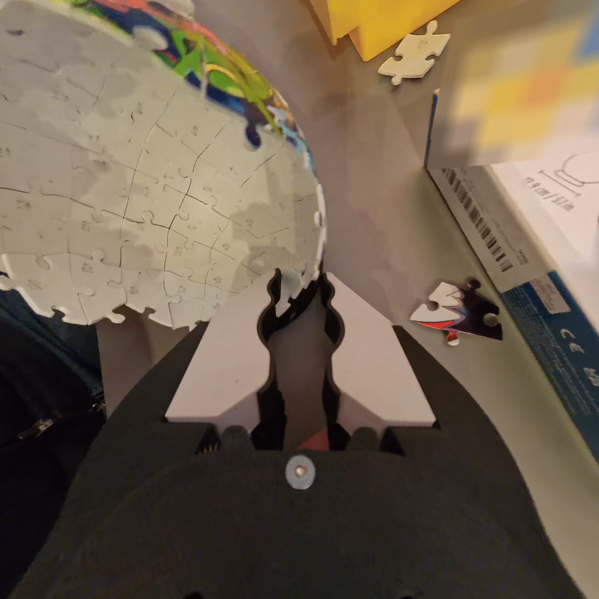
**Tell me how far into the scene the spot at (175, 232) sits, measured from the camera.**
Its depth is about 13.9 cm.

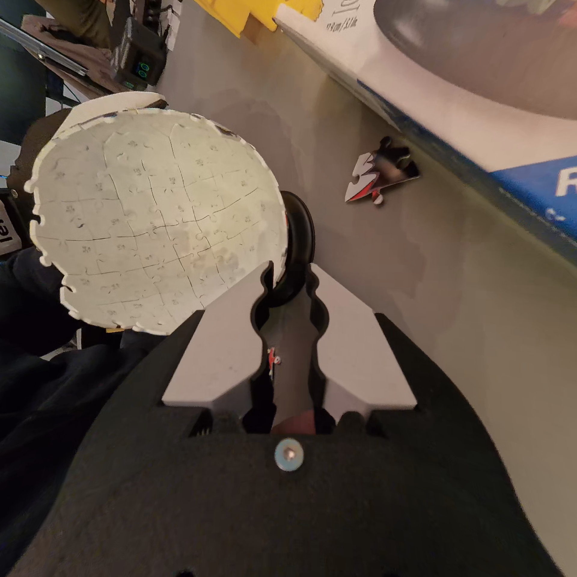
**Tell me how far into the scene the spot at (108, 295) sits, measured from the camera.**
Its depth is about 14.6 cm.

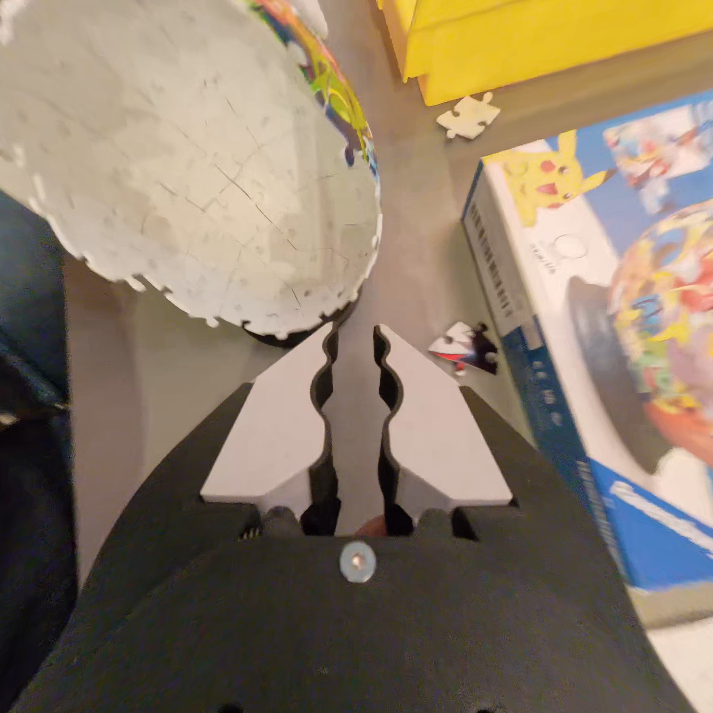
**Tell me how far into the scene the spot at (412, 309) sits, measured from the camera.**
Its depth is about 18.5 cm.

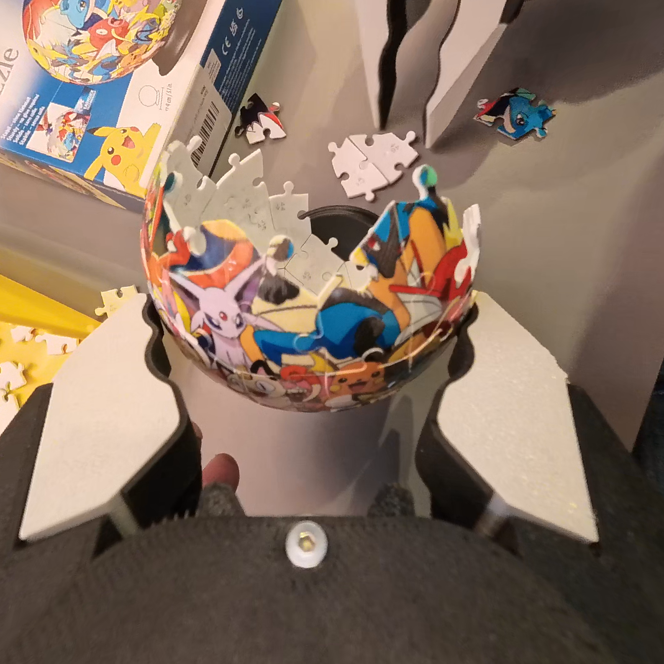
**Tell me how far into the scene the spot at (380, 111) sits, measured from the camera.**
Its depth is about 19.2 cm.

